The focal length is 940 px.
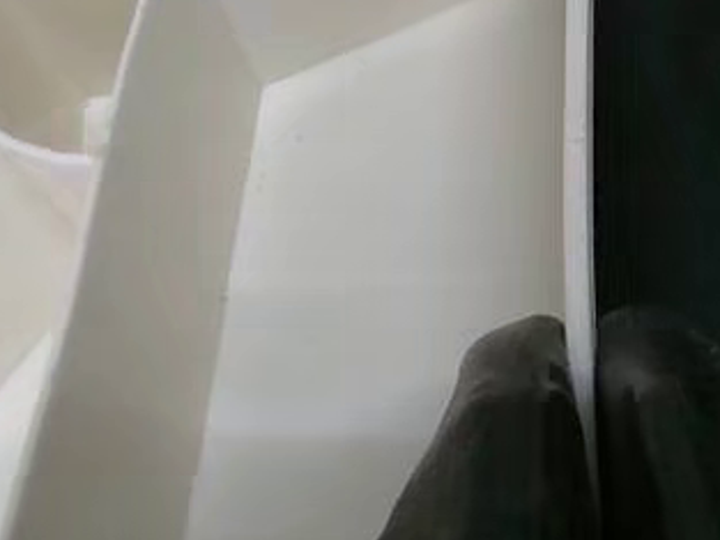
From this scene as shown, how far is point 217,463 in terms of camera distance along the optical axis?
5.39 inches

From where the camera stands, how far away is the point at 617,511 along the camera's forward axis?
0.067 meters

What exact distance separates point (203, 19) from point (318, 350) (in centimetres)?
5.9

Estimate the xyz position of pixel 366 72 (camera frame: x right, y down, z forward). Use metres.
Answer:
(0.002, -0.035, 0.167)

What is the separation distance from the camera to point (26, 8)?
0.560 ft

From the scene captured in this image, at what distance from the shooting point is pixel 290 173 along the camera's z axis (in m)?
0.162

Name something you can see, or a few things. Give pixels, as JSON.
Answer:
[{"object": "thin rim wall", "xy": [583, 86]}]

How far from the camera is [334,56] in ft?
0.566

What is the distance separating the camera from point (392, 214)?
0.492 feet

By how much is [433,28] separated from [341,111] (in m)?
0.022

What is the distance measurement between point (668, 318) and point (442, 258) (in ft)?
0.211

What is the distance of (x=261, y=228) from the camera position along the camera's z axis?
0.157 metres

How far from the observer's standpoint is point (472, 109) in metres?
0.154

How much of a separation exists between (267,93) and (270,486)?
2.93 inches

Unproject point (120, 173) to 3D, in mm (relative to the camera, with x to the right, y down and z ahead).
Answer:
(-32, -13, 134)
